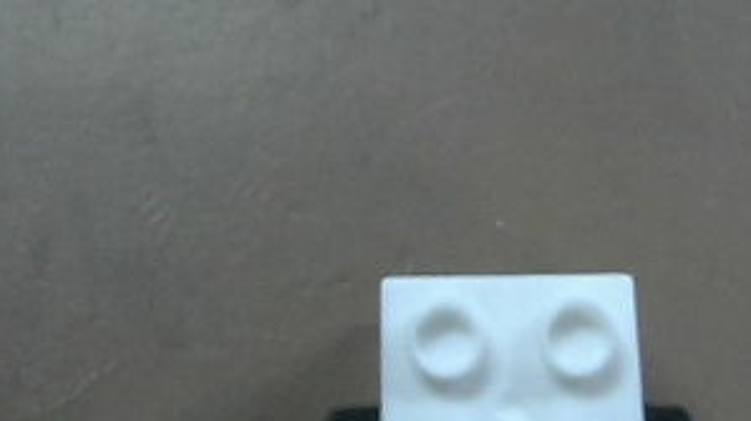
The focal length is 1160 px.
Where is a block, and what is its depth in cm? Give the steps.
Location: (512, 412)
Edge pixels: (381, 413), (641, 413)
Size in pixels = 641 - 381 = 260 px
Real size ≈ 3.2 cm
Depth = focal length * real size / size in pixels = 1160 * 3.2 / 260 = 14.3 cm
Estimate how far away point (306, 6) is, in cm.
18.2
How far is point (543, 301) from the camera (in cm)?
14.7
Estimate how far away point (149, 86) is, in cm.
17.7
